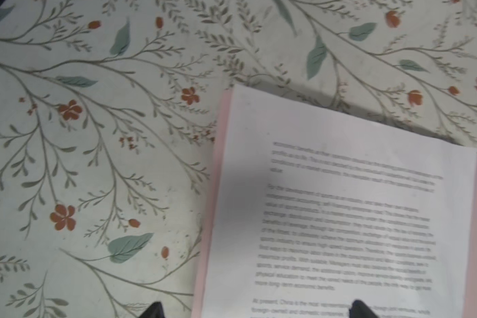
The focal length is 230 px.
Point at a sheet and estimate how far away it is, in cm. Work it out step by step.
Location: (347, 209)
Opposite edges: (211, 236), (468, 255)
Apparent size = sqrt((468 - 211)**2 + (255 - 236)**2) = 258 px
Real size ~ 21.4 cm
Distance = focal length * real size / apparent size = 230 * 21.4 / 258 = 19.1 cm
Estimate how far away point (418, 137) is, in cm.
18.3
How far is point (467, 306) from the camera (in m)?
0.192
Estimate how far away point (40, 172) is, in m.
0.169
